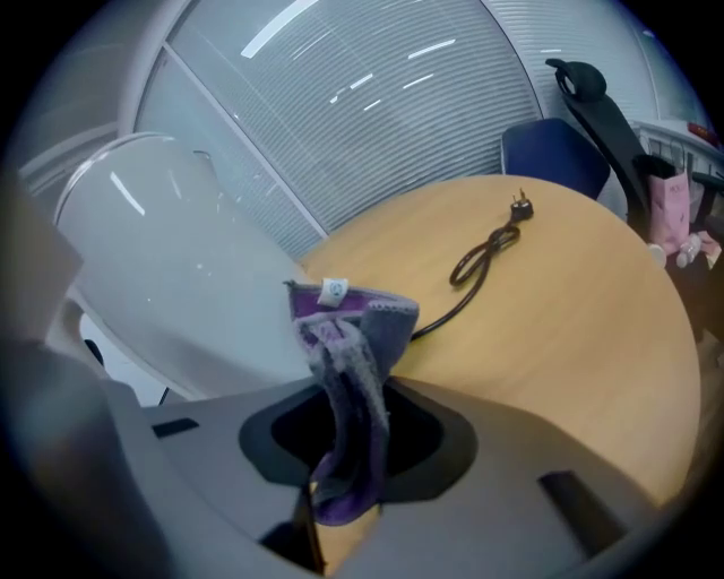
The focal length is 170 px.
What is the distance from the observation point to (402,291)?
22.2cm

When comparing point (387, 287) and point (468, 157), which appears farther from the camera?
point (468, 157)

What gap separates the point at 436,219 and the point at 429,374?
0.287 m

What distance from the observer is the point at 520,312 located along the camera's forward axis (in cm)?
11.6

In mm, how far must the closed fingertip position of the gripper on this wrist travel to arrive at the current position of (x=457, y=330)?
101

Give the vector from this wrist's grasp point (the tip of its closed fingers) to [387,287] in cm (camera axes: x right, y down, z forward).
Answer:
(4.2, -5.4, 13.9)

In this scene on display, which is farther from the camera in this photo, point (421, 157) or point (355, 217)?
point (355, 217)

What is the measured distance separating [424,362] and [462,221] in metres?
0.244

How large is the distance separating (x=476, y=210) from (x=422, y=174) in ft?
1.438

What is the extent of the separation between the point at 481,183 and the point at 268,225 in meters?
0.918

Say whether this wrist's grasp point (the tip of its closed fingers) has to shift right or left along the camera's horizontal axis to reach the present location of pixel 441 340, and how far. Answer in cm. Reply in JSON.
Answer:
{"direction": "right", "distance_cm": 7.9}

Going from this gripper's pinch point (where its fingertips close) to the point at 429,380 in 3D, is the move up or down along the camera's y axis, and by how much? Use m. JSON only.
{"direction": "down", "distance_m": 0.024}

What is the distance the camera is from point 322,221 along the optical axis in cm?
77.1

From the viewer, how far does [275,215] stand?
762 millimetres

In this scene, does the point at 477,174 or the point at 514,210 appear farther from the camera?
the point at 477,174

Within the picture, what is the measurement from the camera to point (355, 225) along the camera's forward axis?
0.618m

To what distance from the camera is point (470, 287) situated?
16.4 centimetres

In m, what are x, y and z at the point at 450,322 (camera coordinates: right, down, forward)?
(0.084, 0.033, 0.152)

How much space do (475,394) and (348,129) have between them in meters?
0.783

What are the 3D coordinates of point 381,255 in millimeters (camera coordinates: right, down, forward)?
(36, -65, 327)

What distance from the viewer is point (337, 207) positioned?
28.24 inches

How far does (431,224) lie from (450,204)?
0.083 meters

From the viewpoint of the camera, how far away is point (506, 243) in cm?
17.0

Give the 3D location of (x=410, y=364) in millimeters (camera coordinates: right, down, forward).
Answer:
(43, 71, 147)

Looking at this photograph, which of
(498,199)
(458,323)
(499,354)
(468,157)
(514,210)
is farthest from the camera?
(468,157)

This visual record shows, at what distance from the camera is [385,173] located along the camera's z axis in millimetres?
591

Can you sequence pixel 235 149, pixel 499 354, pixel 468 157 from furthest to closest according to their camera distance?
pixel 235 149, pixel 468 157, pixel 499 354
